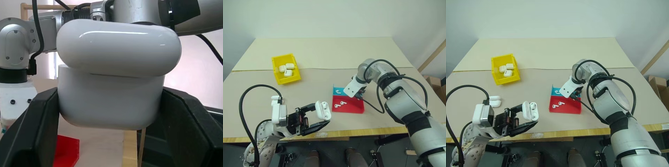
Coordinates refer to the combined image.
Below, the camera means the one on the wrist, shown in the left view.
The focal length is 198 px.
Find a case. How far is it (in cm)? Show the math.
Position in the image: (117, 77)
Edges: (111, 128), (121, 22)
Size in pixels = √((121 - 111)² + (128 - 22)²) = 106 px
Real size ≈ 4.9 cm
Distance from the camera = focal length × real size / size in pixels = 198 × 4.9 / 106 = 9.2 cm
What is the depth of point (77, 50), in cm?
7.5
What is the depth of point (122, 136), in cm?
38.0
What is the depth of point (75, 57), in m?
0.077
